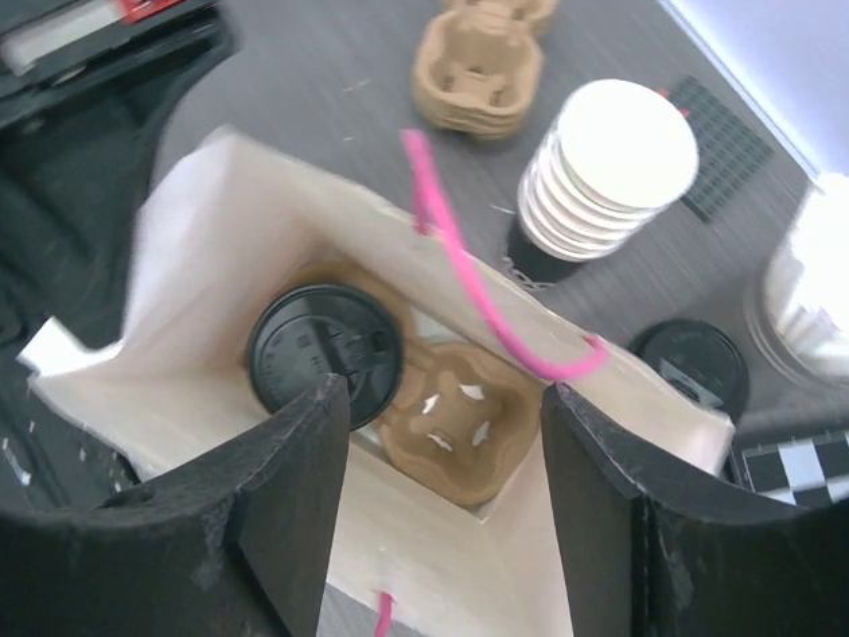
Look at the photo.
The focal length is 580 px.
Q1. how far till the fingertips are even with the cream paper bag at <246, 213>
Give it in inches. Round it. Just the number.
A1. 4

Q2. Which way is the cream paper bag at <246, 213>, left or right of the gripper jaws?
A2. left

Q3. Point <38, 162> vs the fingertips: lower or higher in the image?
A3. higher

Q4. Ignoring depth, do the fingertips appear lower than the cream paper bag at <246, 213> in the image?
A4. yes

